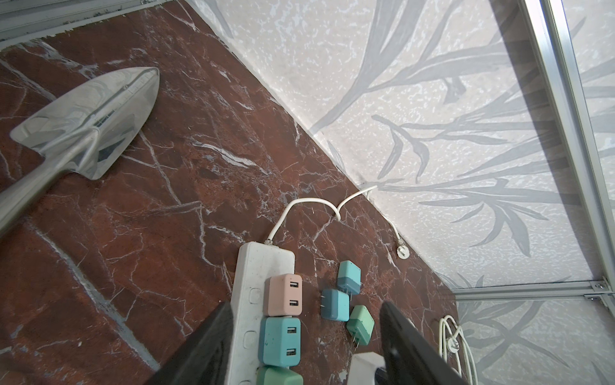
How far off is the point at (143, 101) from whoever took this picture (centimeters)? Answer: 26 centimeters
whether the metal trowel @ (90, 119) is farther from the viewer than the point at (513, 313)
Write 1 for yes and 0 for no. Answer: 0
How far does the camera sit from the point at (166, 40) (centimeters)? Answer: 33 centimeters
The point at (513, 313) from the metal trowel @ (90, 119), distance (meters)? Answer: 1.12 meters
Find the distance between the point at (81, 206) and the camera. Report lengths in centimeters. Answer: 21 centimeters
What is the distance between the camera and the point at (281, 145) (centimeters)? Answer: 43 centimeters
